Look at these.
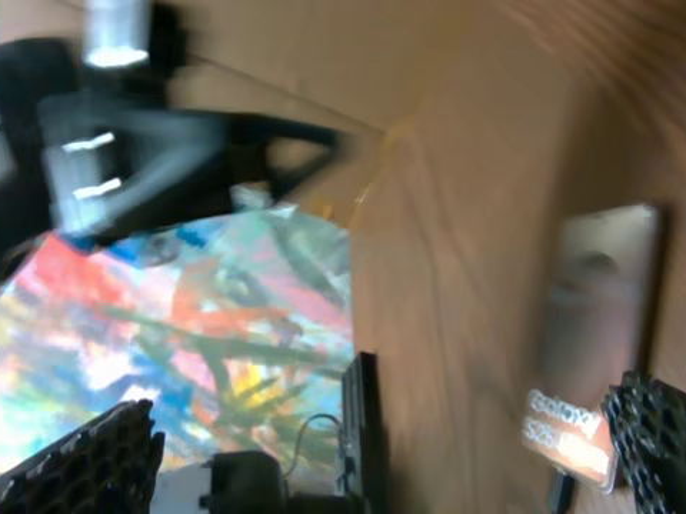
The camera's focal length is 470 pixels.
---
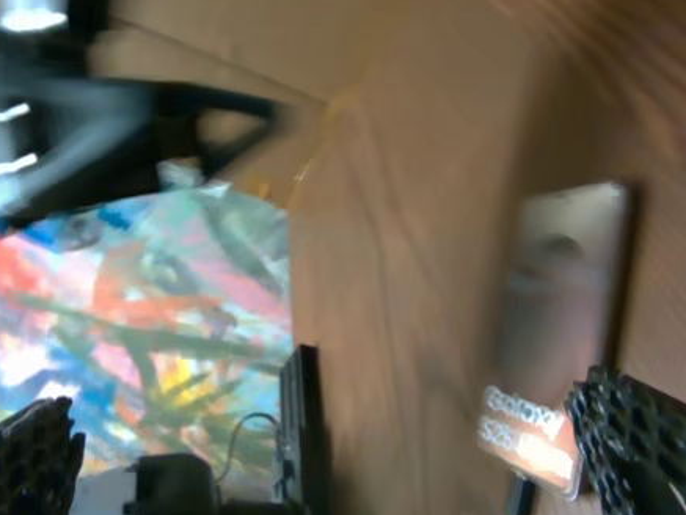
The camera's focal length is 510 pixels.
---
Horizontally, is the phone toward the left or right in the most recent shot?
Right
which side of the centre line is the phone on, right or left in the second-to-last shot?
Right
